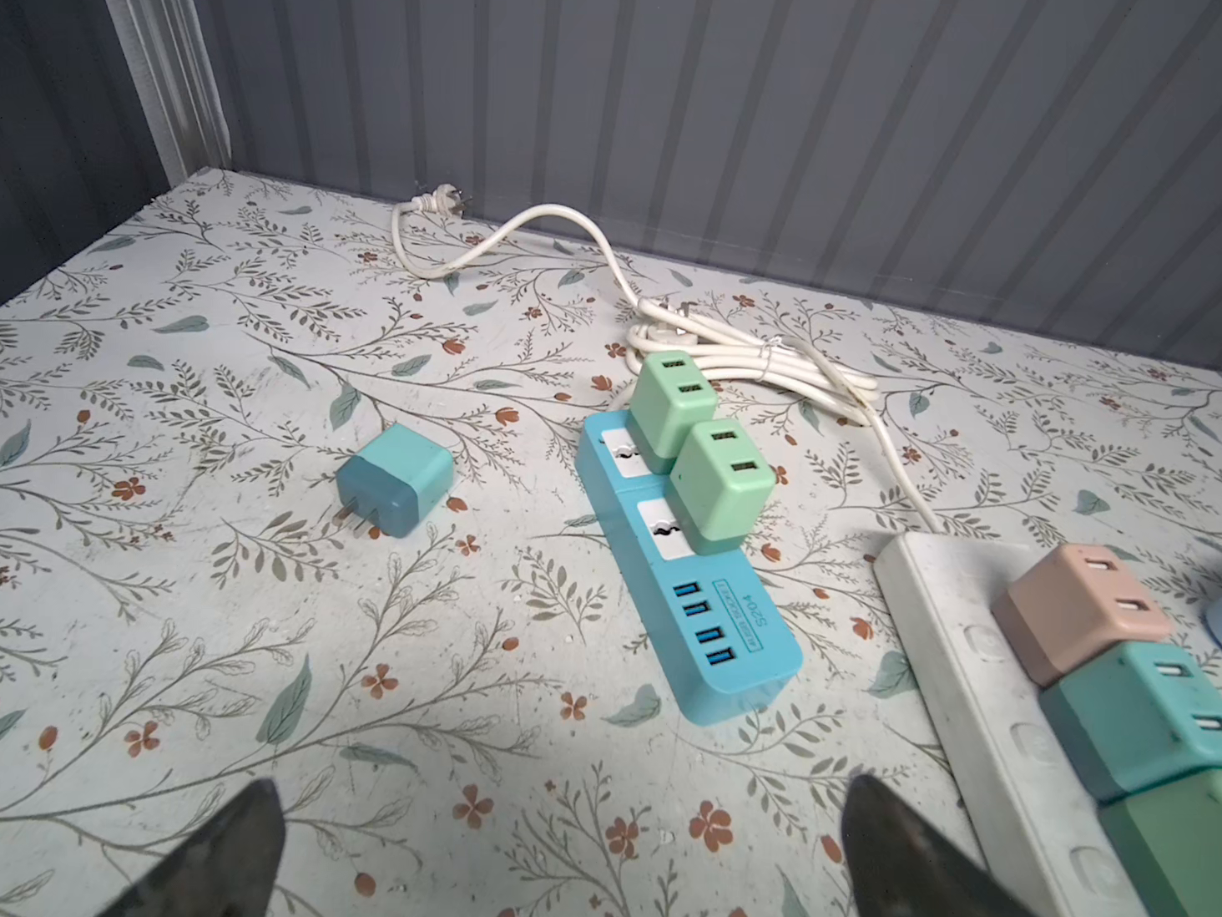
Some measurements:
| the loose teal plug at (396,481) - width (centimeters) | 5 |
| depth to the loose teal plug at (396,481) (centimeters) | 28 |
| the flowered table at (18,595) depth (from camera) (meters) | 0.24 |
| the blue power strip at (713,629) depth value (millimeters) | 243 |
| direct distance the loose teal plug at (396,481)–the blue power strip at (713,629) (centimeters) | 16 |
